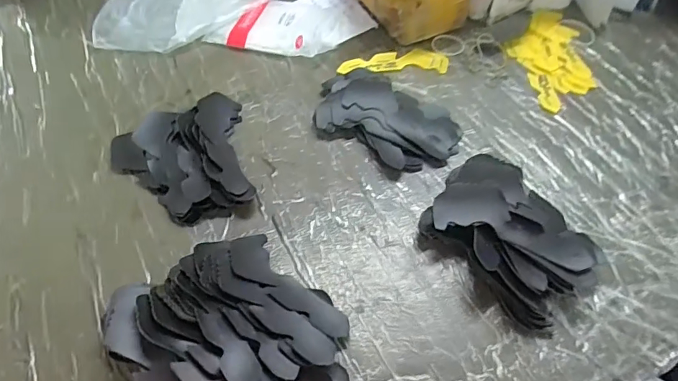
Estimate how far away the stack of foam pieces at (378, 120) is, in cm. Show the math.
Opposite edges: (321, 84), (455, 154)
Real span ≈ 18.0 cm
Span in the image = √((455 − 321)² + (154 − 84)²) = 151 px
Focal length ≈ 490 px
Depth = focal length × real span ÷ span in the image = 490 × 18.0 ÷ 151 = 58.4 cm
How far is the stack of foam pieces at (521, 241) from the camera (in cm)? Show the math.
Opposite edges: (463, 163), (594, 285)
Real span ≈ 17.3 cm
Span in the image = √((594 − 463)² + (285 − 163)²) = 179 px
Depth = focal length × real span ÷ span in the image = 490 × 17.3 ÷ 179 = 47.4 cm
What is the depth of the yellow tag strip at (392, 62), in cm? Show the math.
Opposite edges: (341, 63), (449, 63)
Real span ≈ 14.6 cm
Span in the image = 449 − 341 = 108 px
Depth = focal length × real span ÷ span in the image = 490 × 14.6 ÷ 108 = 66.2 cm
